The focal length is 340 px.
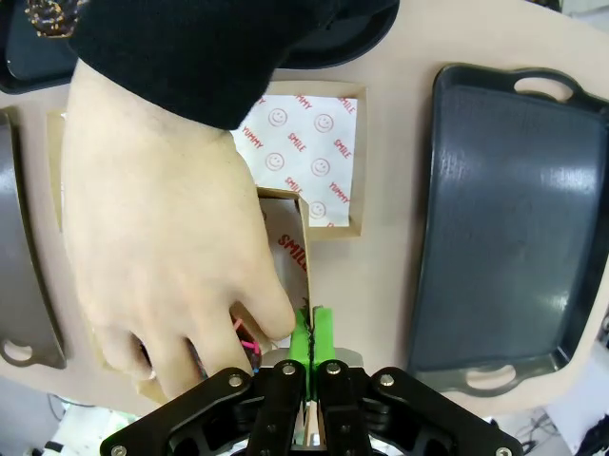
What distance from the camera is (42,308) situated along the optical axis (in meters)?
0.404

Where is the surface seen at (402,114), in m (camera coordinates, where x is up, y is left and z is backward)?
(0.122, -0.096, -0.319)

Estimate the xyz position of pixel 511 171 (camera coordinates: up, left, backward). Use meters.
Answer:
(0.072, -0.225, -0.328)

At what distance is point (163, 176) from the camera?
0.376ft

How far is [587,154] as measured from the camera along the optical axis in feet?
1.037

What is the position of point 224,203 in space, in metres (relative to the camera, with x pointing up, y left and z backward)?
(0.012, 0.030, -0.123)

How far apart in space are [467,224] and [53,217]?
500mm

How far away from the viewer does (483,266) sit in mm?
364

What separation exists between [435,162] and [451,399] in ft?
1.143

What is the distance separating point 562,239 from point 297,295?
0.385 metres

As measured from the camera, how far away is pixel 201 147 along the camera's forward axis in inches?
4.63

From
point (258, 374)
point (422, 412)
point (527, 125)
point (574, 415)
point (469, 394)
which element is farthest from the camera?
point (574, 415)

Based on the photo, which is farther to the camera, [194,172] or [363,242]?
[363,242]

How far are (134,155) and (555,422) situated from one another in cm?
229.4

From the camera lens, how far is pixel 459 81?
0.967 feet

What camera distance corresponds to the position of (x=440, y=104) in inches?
11.85

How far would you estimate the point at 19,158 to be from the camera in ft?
1.093

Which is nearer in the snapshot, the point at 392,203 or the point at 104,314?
the point at 104,314

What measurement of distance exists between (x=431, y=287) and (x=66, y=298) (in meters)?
0.481

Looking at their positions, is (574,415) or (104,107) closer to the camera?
(104,107)

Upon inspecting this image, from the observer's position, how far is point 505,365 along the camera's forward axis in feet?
1.359

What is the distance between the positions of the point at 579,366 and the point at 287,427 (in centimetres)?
61.9

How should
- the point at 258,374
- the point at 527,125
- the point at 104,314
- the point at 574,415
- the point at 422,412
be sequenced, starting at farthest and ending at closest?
1. the point at 574,415
2. the point at 527,125
3. the point at 104,314
4. the point at 258,374
5. the point at 422,412
